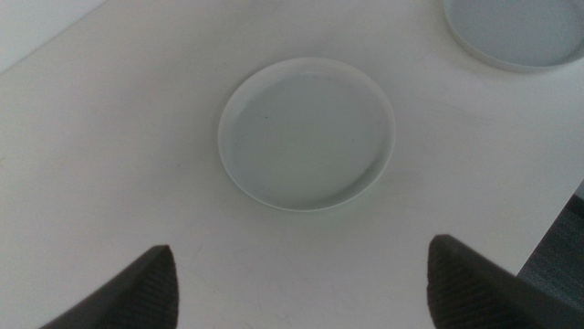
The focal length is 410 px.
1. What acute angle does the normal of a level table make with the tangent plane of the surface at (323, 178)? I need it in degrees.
87
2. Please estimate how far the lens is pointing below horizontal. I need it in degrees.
61
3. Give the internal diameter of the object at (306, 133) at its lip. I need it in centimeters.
18.4
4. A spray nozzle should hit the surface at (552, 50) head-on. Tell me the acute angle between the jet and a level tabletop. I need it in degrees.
88
